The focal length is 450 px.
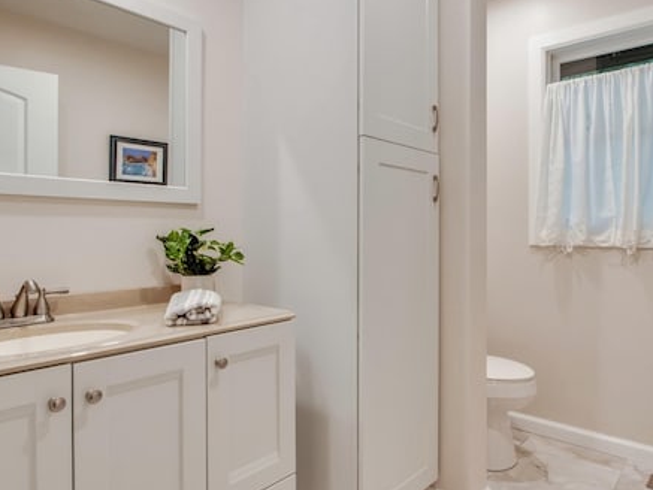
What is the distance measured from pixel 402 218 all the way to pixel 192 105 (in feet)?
2.95

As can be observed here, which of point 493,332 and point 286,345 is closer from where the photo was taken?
point 286,345

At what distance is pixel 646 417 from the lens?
2.13m

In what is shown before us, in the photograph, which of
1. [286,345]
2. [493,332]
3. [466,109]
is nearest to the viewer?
[286,345]

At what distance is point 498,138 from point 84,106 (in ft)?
7.12

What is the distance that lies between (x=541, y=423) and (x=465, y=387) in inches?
44.3

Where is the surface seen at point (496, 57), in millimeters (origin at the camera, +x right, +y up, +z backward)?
(1050, 1152, -2640)

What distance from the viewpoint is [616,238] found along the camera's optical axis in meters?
2.19

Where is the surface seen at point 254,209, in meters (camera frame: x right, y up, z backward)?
(-0.28, 0.14, -1.84)

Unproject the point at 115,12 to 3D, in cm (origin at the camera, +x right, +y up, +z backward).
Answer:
(-70, 78, -156)

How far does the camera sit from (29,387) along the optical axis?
0.97m

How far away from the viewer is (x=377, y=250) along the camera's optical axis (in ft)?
4.96

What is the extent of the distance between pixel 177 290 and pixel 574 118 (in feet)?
7.21

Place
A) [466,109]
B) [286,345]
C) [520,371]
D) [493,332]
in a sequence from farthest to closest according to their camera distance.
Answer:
[493,332] → [520,371] → [466,109] → [286,345]

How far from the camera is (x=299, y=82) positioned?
5.38ft

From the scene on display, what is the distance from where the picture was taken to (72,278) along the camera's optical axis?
4.87 feet

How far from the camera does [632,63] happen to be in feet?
7.35

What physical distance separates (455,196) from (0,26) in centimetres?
156

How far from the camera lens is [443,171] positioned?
179 cm

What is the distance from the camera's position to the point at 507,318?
264 cm

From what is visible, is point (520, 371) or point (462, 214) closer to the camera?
point (462, 214)

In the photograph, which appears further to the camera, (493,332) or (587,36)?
(493,332)

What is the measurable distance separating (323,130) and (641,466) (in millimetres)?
2252
